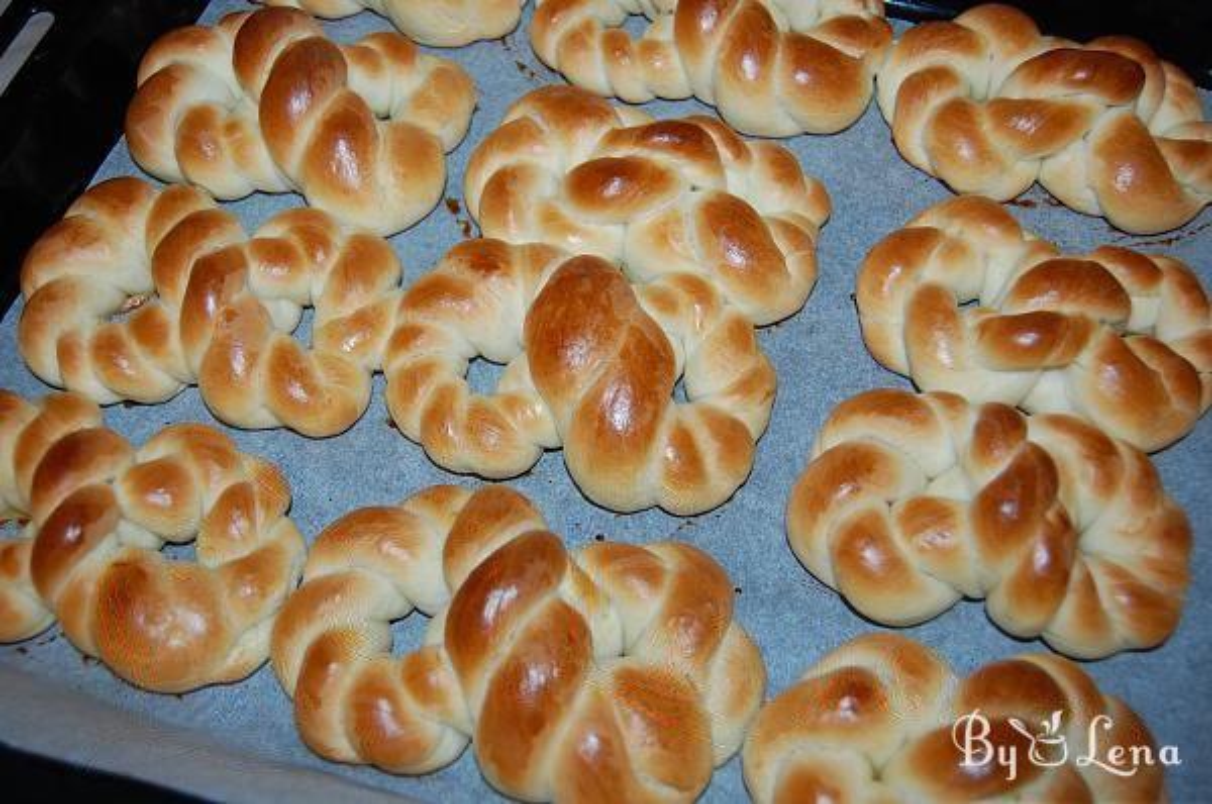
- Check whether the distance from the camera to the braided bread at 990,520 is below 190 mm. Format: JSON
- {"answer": false}
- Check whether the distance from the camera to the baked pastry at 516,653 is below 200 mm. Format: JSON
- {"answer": false}
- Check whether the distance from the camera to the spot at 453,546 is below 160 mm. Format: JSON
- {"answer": false}
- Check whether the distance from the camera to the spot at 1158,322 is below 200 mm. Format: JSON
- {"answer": false}
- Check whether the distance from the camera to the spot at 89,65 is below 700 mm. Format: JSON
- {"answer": true}
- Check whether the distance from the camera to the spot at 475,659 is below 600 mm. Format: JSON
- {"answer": true}
